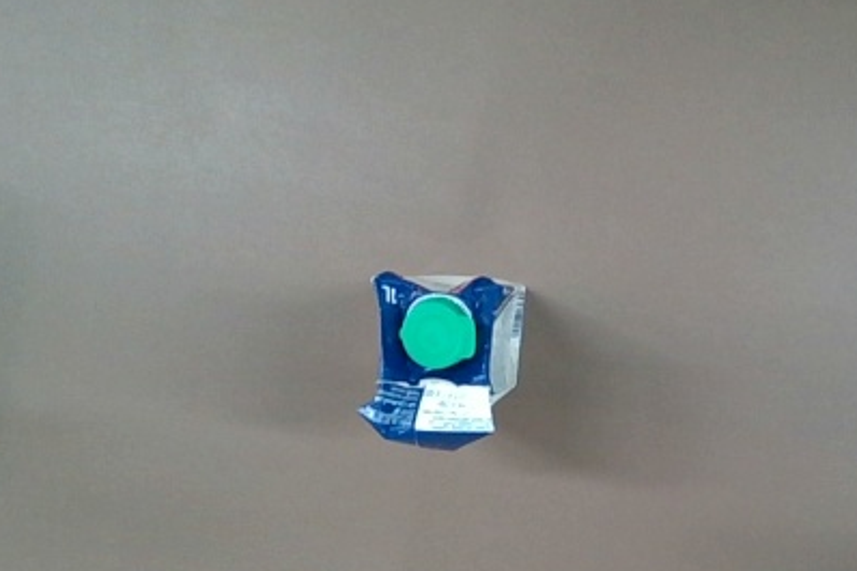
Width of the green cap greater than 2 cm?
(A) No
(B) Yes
B

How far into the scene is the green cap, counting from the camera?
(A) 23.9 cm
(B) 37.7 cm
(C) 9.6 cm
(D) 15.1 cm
B

